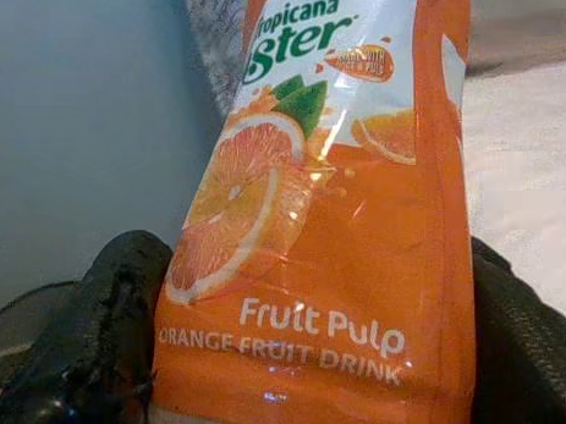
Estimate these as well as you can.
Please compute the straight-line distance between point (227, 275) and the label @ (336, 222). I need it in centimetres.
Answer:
Close to 1.7 centimetres.
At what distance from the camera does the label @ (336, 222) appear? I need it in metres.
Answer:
Approximately 0.070 metres.
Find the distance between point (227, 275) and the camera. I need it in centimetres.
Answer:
About 6.9 centimetres from the camera.
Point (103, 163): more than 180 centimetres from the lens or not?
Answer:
no
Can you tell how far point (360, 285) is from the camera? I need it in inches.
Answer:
About 2.6 inches from the camera.
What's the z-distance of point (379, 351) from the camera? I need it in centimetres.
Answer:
Looks like 6.4 centimetres.
